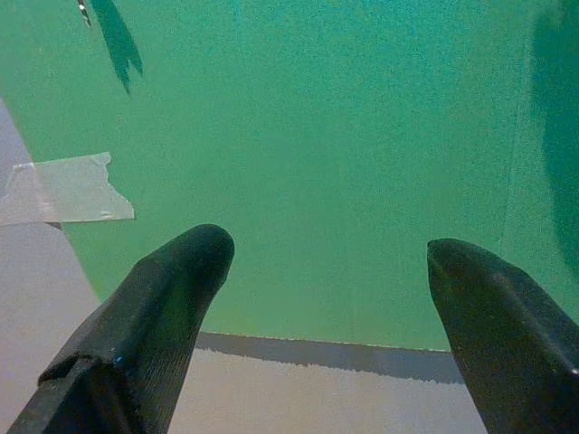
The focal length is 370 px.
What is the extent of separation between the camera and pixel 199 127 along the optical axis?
0.20m

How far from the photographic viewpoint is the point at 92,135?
22.3cm

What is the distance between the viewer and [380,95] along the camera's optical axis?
0.18 meters

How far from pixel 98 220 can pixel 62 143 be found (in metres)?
0.06

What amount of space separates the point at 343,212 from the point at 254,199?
0.05 meters

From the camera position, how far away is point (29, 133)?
23.4 cm

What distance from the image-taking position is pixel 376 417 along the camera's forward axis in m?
0.29

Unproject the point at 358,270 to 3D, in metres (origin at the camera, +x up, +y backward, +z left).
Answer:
(-0.033, -0.224, -0.040)

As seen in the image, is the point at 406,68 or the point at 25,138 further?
the point at 25,138

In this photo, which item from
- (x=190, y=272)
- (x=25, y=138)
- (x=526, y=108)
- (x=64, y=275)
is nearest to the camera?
(x=190, y=272)

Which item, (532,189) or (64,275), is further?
(64,275)

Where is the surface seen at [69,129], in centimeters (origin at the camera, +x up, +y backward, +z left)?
(5.3, -22.5, 13.7)

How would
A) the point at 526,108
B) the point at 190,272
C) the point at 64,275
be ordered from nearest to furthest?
the point at 190,272
the point at 526,108
the point at 64,275

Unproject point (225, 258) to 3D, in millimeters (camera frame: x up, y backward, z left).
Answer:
(-11, -100, 18)

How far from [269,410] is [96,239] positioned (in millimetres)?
203

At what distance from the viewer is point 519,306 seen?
0.07 meters

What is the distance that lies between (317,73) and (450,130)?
6.9 cm

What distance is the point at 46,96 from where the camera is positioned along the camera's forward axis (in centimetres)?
21.7

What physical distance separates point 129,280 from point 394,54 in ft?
0.50

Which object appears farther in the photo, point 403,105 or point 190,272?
point 403,105

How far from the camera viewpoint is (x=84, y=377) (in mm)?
55

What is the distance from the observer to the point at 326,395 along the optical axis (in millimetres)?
294

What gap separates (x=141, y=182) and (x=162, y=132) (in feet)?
0.13
